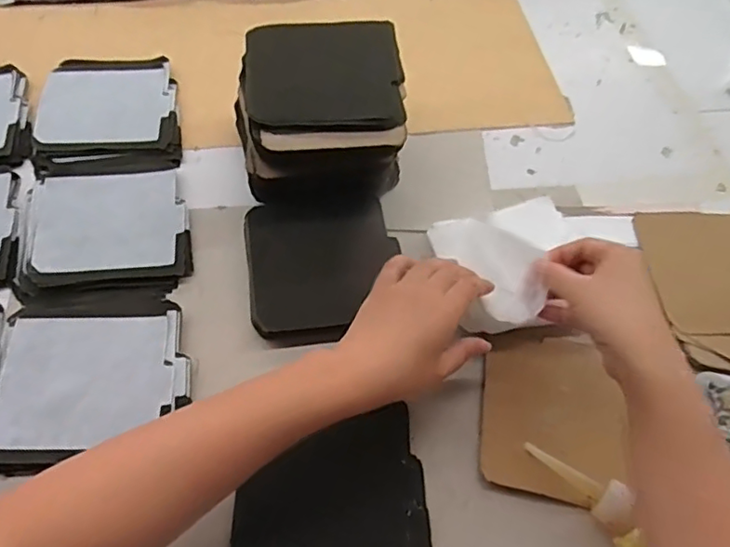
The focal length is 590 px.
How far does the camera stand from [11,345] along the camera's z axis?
1.514 feet

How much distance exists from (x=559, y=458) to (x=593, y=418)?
4.6 cm

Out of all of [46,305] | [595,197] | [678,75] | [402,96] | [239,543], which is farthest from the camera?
[678,75]

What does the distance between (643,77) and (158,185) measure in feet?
1.829

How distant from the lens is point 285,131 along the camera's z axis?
19.44 inches

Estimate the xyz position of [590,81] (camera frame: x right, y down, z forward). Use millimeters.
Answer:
(256, -221, 691)

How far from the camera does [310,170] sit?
511mm

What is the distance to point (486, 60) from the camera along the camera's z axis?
69.4 centimetres

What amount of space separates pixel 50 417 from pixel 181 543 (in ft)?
0.451

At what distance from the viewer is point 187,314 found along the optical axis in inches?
19.54

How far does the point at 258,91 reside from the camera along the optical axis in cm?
50.9

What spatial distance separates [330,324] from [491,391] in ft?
0.466

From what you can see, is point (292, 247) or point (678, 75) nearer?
point (292, 247)

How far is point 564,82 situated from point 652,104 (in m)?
0.096

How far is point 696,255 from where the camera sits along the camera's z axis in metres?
0.576

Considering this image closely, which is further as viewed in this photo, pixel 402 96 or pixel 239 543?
pixel 402 96

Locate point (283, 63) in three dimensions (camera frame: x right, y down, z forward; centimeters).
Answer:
(-7.6, -19.3, 52.7)

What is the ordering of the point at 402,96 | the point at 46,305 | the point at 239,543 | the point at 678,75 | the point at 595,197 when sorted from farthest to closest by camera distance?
the point at 678,75, the point at 595,197, the point at 402,96, the point at 46,305, the point at 239,543

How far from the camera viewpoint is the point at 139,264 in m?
0.509

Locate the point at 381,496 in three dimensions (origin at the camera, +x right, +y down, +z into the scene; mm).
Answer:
(11, 165, 448)

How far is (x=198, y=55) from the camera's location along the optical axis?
2.113 feet

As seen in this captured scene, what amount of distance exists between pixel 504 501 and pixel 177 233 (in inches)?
13.77

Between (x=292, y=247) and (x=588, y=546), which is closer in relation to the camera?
(x=588, y=546)
